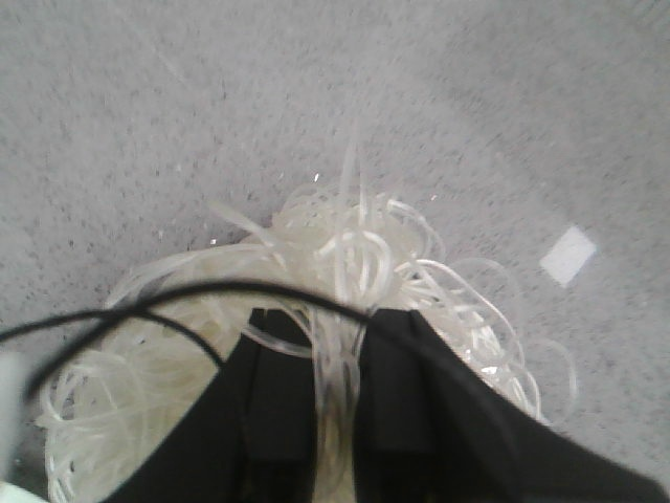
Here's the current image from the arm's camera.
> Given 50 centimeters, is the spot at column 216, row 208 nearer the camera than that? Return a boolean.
True
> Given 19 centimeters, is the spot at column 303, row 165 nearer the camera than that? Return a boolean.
False
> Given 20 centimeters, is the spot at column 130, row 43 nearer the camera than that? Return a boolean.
False
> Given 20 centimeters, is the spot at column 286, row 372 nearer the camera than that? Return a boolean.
True
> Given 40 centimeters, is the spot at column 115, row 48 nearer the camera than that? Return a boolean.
True
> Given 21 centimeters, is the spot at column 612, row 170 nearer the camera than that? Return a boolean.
False
